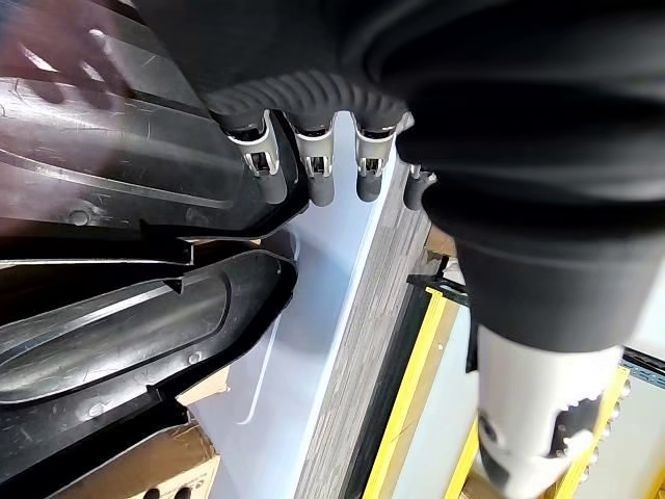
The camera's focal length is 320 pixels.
(1) Can you tell me which is farther away, the spot at (181,128) or the spot at (65,216)?
Options: the spot at (181,128) | the spot at (65,216)
Solution: the spot at (181,128)
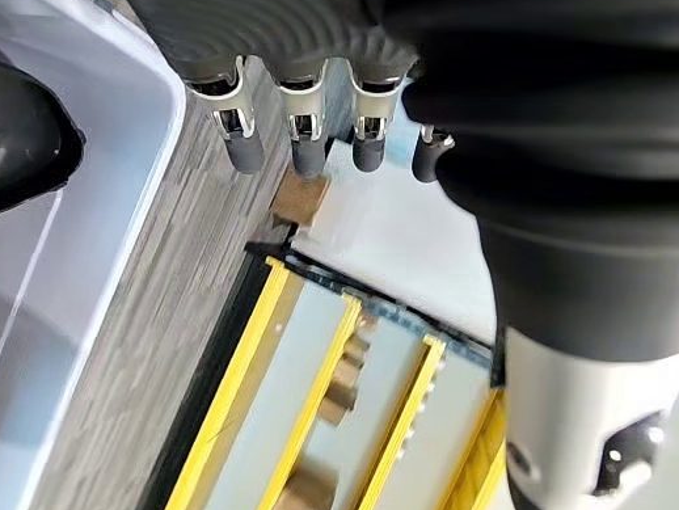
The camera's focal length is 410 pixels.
(2) Can you tell me which is farther away, the spot at (392,375) or the spot at (181,311)?
Options: the spot at (392,375) | the spot at (181,311)
Solution: the spot at (392,375)
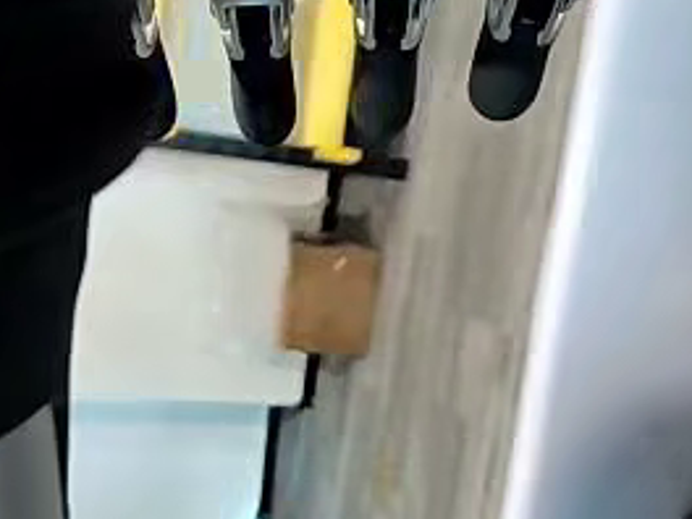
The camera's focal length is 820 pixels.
(3) Can you tell me which is farther away, the spot at (415,404) or the spot at (363,95)?
Options: the spot at (415,404) | the spot at (363,95)
Solution: the spot at (415,404)
